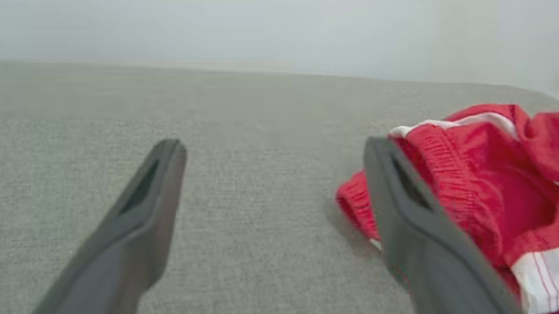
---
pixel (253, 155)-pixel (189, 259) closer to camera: Pixel (189, 259).
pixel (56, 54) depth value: 21 in.
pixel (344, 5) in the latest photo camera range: 25 in.
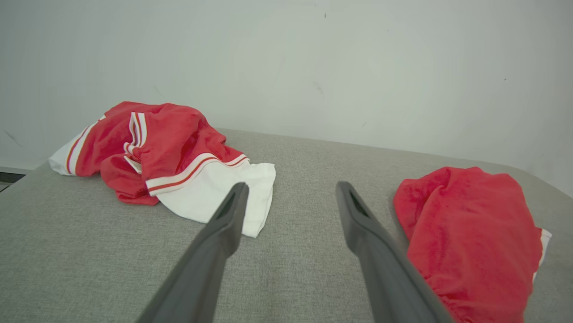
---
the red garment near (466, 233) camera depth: 8 in.
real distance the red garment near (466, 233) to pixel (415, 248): 2 in.
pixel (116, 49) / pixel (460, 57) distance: 36 in.
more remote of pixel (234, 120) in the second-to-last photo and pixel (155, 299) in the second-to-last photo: Pixel (234, 120) in the second-to-last photo.
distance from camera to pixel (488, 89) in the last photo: 25 in.
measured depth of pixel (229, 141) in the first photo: 12 in.
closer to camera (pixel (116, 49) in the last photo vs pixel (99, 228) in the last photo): Pixel (99, 228) in the last photo.
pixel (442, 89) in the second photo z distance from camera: 25 in.
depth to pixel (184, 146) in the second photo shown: 10 in.
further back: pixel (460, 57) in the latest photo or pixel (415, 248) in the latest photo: Pixel (460, 57) in the latest photo.
